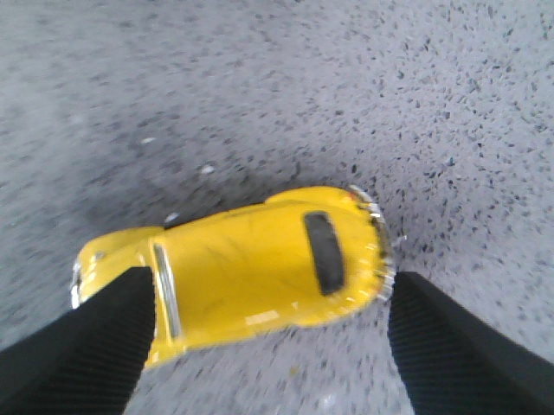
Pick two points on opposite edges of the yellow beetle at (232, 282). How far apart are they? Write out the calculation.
Actual size ≈ 3.7 cm
Endpoints: (216, 214), (246, 337)
Size in the image = √((246 − 216)² + (337 − 214)²) = 127 px
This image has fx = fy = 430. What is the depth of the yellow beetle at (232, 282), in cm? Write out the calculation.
Distance from the camera = focal length × actual size / size in the image = 430 × 3.7 / 127 = 12.5 cm
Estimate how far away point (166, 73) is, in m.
0.176
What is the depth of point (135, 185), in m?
0.171
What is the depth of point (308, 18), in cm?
17.5
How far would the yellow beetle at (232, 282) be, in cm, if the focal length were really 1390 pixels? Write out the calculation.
Distance from the camera = focal length × actual size / size in the image = 1390 × 3.7 / 127 = 40.5 cm
